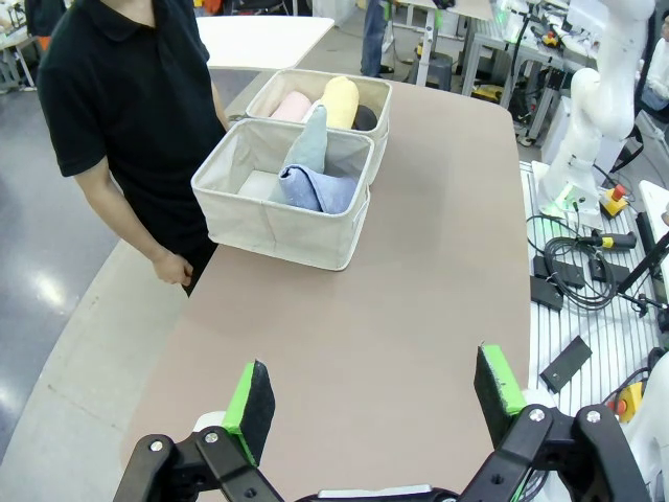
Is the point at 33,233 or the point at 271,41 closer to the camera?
the point at 271,41

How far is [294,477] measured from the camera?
1.529 feet

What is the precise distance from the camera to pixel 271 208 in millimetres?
578

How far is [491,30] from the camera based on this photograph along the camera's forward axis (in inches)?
71.47

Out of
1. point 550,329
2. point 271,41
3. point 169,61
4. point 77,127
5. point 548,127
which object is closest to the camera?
point 77,127

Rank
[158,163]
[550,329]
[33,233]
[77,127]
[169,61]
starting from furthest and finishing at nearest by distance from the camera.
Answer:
[33,233] → [550,329] → [158,163] → [169,61] → [77,127]

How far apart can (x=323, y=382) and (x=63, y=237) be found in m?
2.01

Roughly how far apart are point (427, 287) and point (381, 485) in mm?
345

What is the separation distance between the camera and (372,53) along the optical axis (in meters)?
2.47

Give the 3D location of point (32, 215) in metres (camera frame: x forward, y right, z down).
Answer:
(1.905, -1.951, -0.256)

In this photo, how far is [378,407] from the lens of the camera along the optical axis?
1.740ft

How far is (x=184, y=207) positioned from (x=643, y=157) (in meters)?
3.55

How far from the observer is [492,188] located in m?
0.81

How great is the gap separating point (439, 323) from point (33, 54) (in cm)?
485.6

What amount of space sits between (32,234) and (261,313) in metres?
2.12

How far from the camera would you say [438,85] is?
2.20m

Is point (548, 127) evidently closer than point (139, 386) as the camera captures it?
No

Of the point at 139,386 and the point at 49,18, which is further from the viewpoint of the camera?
the point at 49,18

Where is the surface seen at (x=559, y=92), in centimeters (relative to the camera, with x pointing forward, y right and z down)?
(193.1, 143.0, -102.5)

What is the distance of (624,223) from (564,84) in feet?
4.69

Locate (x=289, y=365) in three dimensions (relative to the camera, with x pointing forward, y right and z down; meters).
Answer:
(0.567, -0.068, 0.170)

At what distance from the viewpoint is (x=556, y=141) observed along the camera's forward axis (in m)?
2.05

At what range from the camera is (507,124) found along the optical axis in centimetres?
98.4
